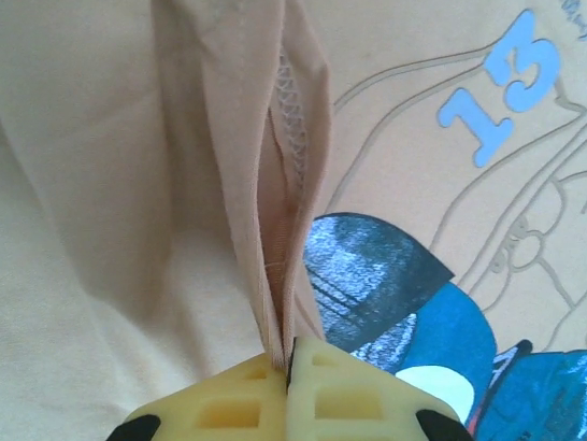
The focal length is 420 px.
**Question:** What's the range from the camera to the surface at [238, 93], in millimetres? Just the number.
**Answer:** 103

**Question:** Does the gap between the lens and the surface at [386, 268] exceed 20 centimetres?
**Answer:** no

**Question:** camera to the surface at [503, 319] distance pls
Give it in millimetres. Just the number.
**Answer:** 169

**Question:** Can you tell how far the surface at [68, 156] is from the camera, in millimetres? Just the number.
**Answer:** 97

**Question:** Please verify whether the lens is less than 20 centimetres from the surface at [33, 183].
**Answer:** yes

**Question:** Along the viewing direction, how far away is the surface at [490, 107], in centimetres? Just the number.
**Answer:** 13.6

